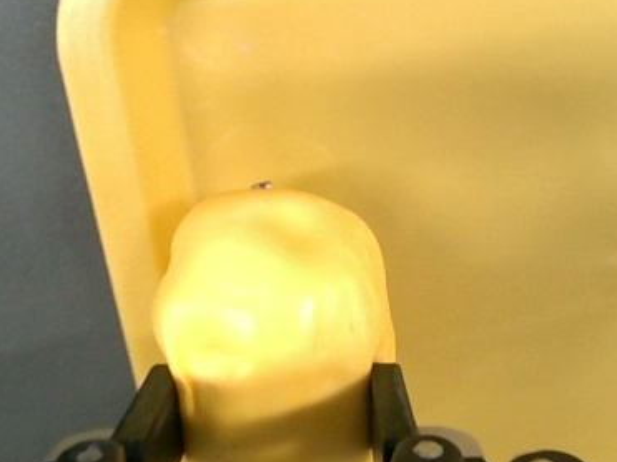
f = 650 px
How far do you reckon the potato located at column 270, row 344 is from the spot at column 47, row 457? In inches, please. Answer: 5
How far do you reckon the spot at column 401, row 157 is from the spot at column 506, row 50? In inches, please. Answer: 2
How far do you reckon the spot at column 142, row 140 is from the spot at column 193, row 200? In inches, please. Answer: 1
